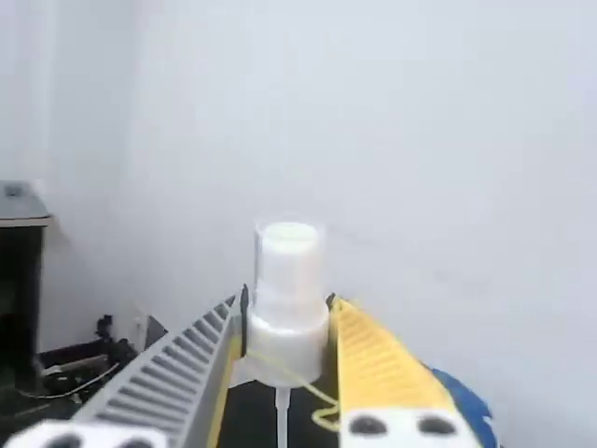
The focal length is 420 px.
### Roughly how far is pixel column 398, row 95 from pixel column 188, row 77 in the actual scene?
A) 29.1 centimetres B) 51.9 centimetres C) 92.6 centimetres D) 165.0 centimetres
B) 51.9 centimetres

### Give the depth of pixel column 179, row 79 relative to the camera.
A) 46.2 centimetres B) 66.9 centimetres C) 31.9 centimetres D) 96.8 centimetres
D) 96.8 centimetres

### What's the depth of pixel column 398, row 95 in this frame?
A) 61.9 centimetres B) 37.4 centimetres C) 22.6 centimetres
A) 61.9 centimetres

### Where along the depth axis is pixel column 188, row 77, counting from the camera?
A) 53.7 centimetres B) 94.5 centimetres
B) 94.5 centimetres

